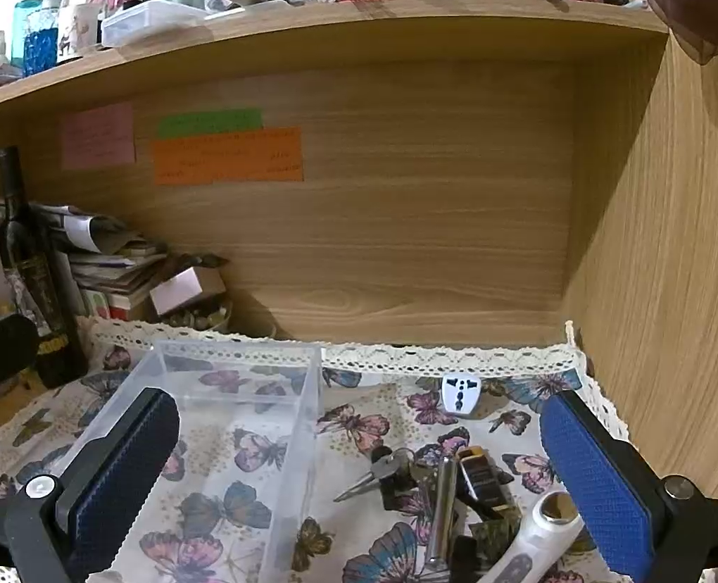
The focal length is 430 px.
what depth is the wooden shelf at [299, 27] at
Approximately 22.9 cm.

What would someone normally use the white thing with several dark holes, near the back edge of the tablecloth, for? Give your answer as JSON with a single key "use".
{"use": "connecting electrical plugs to a power outlet"}

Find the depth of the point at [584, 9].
Approximately 19.7 cm.

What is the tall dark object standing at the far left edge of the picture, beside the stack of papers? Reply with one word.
Bottle

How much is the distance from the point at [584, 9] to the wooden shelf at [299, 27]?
Approximately 17.7 cm.

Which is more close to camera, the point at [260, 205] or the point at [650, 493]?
The point at [650, 493].

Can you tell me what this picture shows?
Two blue-padded gripper fingers reach over a butterfly-patterned cloth holding an empty clear plastic container and a jumble of small items, with a wooden shelf unit behind.

